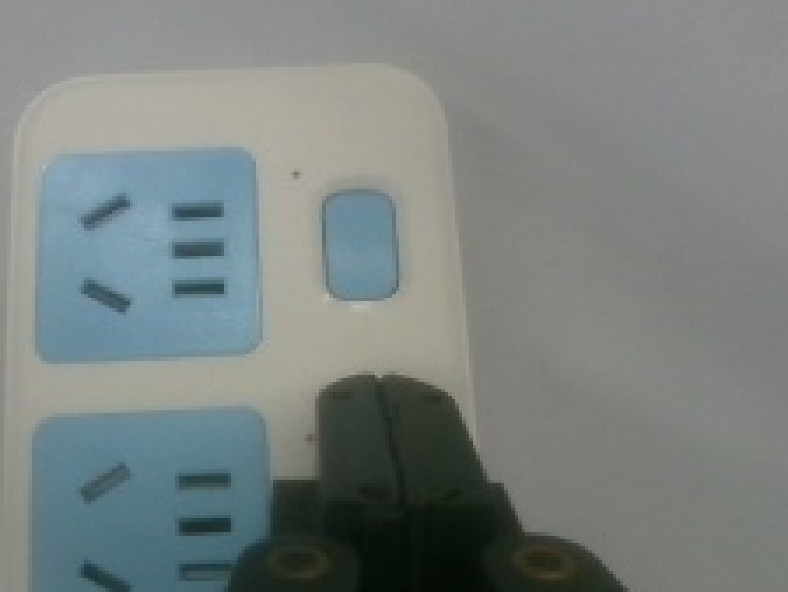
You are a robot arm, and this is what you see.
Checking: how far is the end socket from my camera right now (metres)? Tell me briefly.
0.118 m, roughly.
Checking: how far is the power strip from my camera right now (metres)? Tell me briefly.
0.124 m, roughly.
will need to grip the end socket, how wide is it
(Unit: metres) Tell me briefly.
Around 0.034 m, I'd say.
